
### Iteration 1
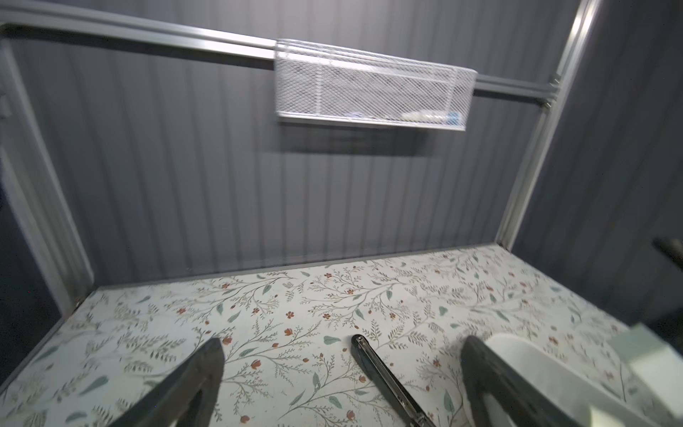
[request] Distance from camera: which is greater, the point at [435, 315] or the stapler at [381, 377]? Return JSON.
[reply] {"result": "point at [435, 315]"}
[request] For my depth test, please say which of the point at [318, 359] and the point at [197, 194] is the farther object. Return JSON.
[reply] {"result": "point at [197, 194]"}
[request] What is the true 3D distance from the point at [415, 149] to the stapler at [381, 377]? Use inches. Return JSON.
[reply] {"result_in": 19.8}
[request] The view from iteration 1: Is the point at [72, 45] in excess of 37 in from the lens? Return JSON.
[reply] {"result": false}
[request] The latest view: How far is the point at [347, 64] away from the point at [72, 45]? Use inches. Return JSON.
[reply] {"result_in": 17.8}

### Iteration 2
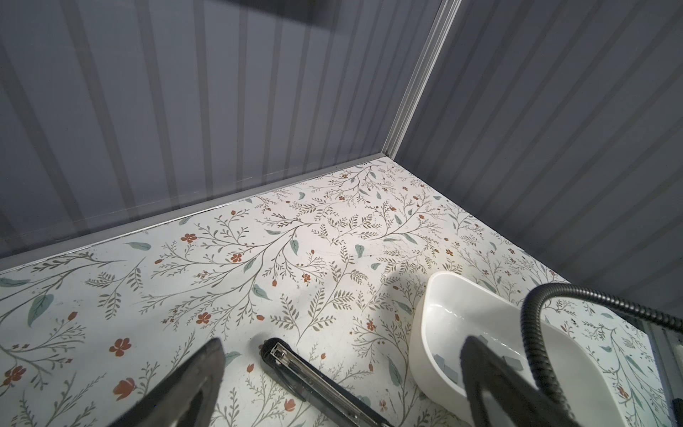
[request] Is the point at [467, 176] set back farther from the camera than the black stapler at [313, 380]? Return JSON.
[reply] {"result": true}
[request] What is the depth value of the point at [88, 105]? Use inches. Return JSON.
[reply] {"result_in": 10.6}

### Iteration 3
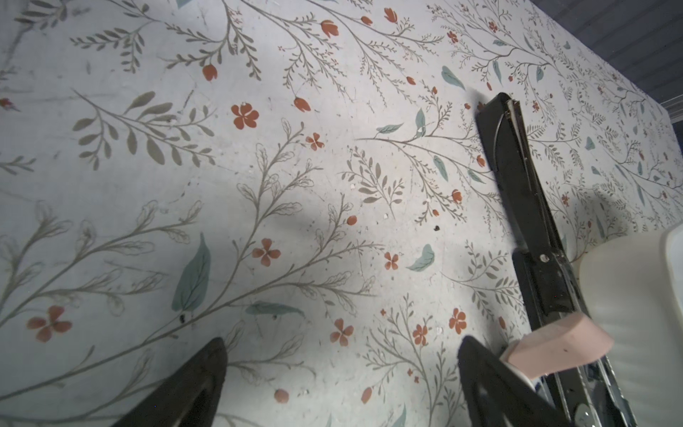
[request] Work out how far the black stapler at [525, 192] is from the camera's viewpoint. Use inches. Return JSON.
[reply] {"result_in": 8.3}
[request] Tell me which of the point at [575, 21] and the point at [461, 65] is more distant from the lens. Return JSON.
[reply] {"result": "point at [575, 21]"}
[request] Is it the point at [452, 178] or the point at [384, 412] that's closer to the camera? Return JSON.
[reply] {"result": "point at [384, 412]"}
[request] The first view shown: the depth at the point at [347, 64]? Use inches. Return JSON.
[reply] {"result_in": 15.8}
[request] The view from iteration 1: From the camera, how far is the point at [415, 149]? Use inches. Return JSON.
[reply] {"result_in": 25.4}
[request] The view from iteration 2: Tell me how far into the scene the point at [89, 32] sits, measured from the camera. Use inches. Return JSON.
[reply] {"result_in": 9.5}
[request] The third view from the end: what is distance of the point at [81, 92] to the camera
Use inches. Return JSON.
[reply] {"result_in": 16.5}
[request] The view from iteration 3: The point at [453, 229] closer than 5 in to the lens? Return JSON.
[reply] {"result": false}
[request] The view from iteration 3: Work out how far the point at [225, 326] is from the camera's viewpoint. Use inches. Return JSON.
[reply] {"result_in": 4.7}
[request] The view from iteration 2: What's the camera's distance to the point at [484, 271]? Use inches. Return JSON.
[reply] {"result_in": 19.7}
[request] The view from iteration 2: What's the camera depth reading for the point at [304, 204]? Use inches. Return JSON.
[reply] {"result_in": 19.3}
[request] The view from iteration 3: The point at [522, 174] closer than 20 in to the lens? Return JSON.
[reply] {"result": true}
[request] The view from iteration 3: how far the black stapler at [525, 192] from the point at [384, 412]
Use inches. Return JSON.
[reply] {"result_in": 7.8}
